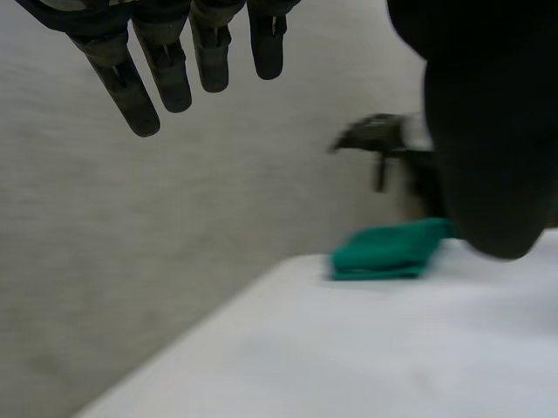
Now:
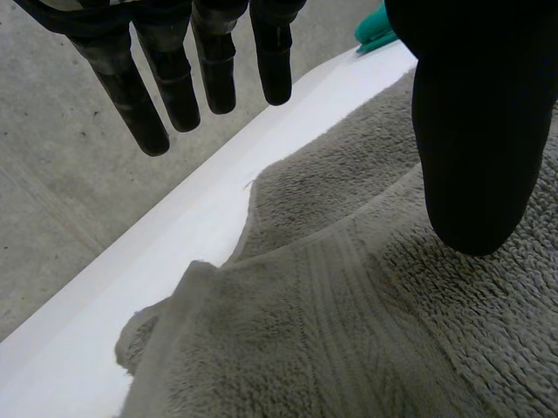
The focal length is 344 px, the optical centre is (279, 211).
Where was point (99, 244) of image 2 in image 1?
out of view
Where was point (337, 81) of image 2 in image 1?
[301, 304]
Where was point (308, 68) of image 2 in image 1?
[285, 255]
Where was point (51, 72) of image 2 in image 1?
[64, 259]
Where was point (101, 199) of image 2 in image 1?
[66, 378]
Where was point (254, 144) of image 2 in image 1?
[219, 351]
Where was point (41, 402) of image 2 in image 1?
out of view
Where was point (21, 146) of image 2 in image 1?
[12, 325]
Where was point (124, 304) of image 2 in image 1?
out of view
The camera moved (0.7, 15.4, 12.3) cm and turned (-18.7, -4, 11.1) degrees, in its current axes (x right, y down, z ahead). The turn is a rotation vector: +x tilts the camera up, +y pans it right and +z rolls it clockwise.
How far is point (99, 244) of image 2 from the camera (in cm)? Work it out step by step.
Match in image 1: out of view, so can't triangulate
Depth ≈ 52.1 cm
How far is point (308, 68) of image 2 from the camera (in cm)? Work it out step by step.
Match in image 1: (285, 255)
Lens distortion: small
Without the rotation = (285, 255) rotated by (18.7, 4, -11.1) degrees = (307, 138)
Shift in y = 138 - 68 = 70 px
Pixels from centre = 138 - 211 = -73 px
Depth = (focal length · move down - pixels from centre · move ahead) / shift = (344 · 15.4 - (-73) · 12.3) / 70 = (5297.6 - (-897.9)) / 70 = 6195.5 / 70 = 88.5 cm
